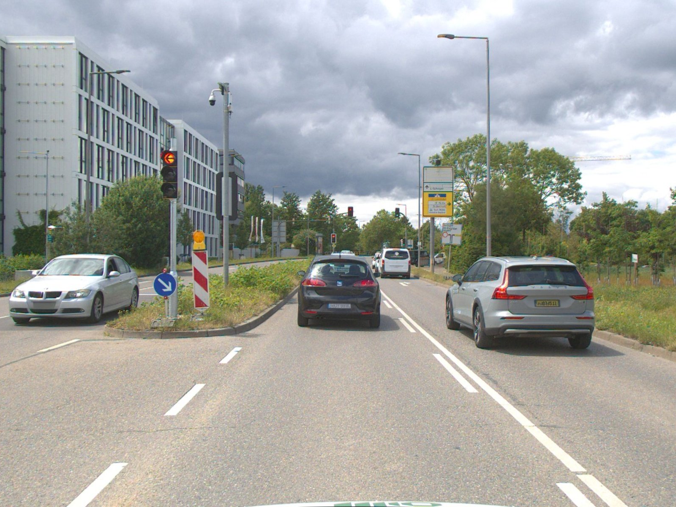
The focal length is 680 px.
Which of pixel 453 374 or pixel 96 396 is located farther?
pixel 453 374

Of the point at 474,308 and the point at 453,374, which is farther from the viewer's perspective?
the point at 474,308

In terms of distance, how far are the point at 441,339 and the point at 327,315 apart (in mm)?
2322

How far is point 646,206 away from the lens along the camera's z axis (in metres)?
42.3

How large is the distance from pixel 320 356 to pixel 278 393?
2.77m

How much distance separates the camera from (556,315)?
1017cm

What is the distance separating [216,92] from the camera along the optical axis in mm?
20689

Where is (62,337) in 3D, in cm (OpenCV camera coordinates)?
(-494, 144, 1234)

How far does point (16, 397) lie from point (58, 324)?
771 cm

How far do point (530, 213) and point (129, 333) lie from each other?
60.1 meters

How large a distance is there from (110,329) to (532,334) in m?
7.37

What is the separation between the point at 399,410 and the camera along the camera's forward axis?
6.79m

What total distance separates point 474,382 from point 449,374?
0.68m

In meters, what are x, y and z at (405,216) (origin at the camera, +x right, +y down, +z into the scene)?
(7.24, -3.74, 73.00)

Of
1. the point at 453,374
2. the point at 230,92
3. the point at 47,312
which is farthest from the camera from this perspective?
the point at 230,92

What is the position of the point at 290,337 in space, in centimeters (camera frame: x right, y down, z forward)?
(-86, 145, 1237)

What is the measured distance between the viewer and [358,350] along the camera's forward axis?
10.9 m

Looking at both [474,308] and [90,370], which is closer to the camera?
[90,370]

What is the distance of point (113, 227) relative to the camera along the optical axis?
34916 mm

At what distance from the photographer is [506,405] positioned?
6890 millimetres

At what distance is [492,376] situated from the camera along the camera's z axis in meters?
8.54

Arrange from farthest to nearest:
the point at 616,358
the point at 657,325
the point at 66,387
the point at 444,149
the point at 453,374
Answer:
the point at 444,149
the point at 657,325
the point at 616,358
the point at 453,374
the point at 66,387

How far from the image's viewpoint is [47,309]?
15.1m
